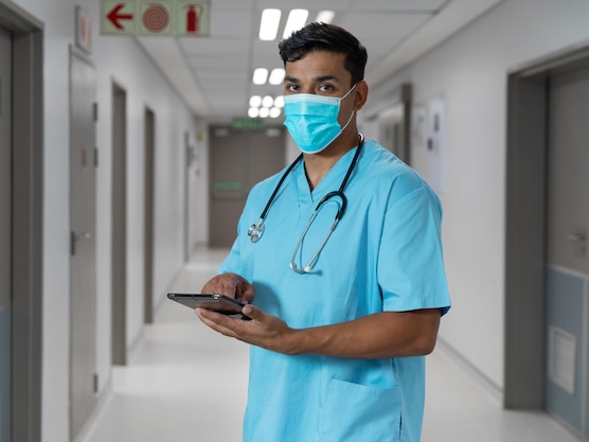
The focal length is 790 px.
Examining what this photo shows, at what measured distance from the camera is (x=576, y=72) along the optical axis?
13.8 feet

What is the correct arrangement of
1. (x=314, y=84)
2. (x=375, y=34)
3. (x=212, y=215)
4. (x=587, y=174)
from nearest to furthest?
(x=314, y=84), (x=587, y=174), (x=375, y=34), (x=212, y=215)

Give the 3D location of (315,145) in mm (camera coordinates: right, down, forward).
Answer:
(41, -151, 1583)

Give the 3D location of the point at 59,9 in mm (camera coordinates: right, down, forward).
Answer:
(-1070, -966, 3601)

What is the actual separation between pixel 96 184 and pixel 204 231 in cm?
1207

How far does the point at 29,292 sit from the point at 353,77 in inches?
85.2

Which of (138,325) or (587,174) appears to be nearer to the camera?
(587,174)

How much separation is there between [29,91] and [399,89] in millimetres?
4715

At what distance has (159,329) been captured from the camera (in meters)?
7.45

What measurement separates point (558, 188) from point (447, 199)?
173 centimetres

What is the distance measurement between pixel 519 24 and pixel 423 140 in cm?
240

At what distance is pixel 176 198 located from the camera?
10525 mm

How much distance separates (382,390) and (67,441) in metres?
2.83

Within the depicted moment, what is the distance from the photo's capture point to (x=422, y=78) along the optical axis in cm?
695

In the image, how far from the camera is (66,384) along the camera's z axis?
384 cm

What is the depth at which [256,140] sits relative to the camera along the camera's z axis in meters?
16.2

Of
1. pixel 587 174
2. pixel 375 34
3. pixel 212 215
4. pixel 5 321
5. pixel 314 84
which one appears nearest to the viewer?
pixel 314 84

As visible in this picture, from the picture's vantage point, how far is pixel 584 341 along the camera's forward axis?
162 inches

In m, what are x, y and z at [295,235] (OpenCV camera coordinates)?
(0.00, 0.03, 1.51)

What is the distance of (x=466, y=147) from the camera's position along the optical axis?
18.3 feet

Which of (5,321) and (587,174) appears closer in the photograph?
(5,321)

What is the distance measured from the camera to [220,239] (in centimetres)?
1632
